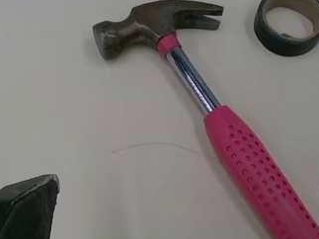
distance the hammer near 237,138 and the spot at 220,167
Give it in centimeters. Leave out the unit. 2.0
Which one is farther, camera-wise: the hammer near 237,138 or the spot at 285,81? spot at 285,81
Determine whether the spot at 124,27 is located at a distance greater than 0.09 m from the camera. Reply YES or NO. YES
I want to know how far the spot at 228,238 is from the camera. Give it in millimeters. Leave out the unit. 183
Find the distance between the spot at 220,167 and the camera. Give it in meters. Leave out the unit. 0.199
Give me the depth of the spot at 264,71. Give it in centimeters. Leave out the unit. 22.9
